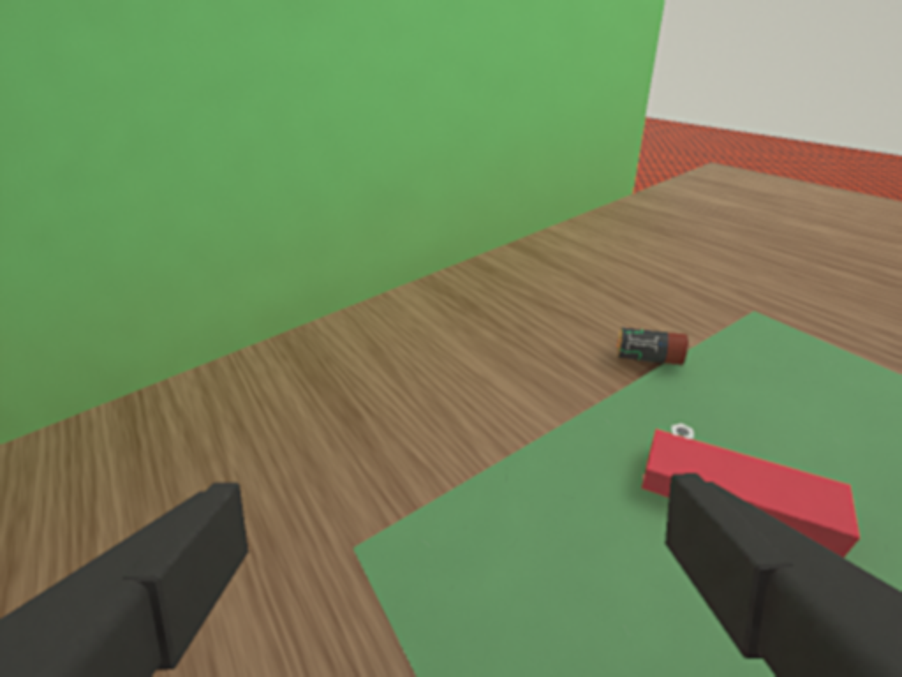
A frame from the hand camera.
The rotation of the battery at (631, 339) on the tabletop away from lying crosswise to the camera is 16 degrees.
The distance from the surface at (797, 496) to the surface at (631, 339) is 152 millimeters.
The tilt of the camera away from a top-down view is 54 degrees.
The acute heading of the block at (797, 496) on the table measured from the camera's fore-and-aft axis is 60 degrees.
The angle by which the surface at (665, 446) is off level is 0 degrees.
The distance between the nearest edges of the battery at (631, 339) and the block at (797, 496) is 86 millimeters.
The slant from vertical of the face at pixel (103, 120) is 0 degrees.
